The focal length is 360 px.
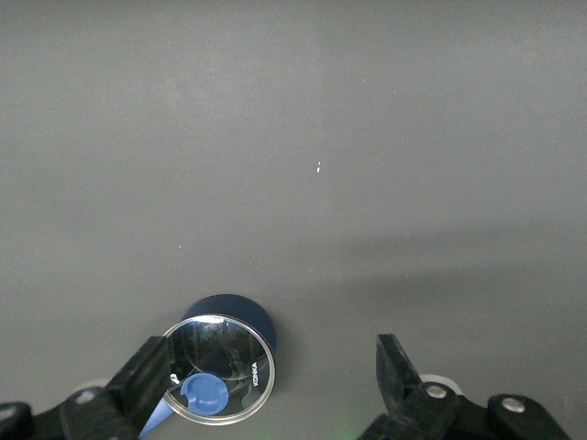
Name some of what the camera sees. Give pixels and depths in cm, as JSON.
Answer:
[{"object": "dark saucepan", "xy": [224, 367], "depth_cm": 47.7}]

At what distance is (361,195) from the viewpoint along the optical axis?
51.8 cm

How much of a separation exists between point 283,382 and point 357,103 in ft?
1.48

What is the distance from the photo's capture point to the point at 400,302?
0.55m

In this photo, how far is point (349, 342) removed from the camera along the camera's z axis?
56.7 cm

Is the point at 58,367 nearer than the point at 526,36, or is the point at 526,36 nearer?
the point at 526,36

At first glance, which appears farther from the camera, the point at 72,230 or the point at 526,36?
the point at 72,230

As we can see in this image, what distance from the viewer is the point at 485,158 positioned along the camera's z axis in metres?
0.50

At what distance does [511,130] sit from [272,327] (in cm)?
45.2

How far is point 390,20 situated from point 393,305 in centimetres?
40.8

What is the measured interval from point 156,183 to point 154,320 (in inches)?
8.60

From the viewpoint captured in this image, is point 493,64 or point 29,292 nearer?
point 493,64

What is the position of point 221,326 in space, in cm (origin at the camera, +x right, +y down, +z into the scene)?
(-9.9, 13.6, 47.0)

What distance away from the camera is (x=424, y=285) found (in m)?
0.55

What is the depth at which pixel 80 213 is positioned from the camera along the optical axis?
530 millimetres

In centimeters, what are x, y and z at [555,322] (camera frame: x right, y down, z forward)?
(40.8, 15.5, 55.5)

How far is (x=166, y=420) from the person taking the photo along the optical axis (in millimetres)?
601

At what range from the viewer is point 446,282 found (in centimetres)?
54.4
